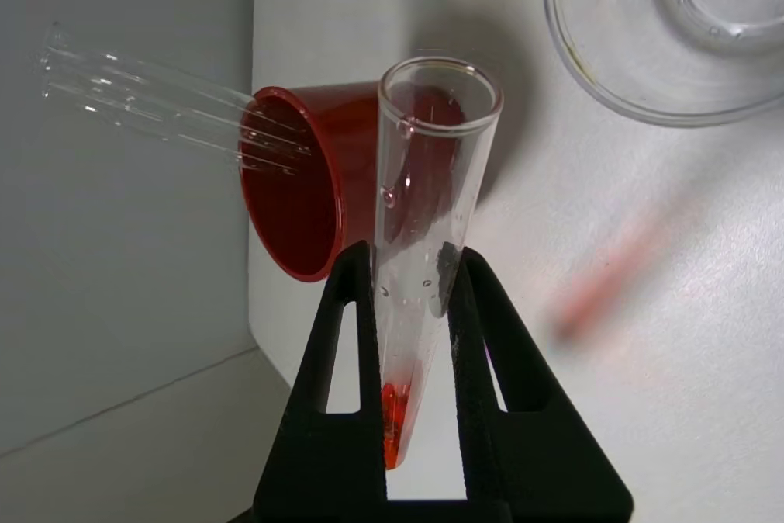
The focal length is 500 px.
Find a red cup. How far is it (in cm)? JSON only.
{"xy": [312, 206], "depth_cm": 25.4}
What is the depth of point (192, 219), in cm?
43.8
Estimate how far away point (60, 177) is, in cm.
34.9
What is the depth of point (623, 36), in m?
0.17
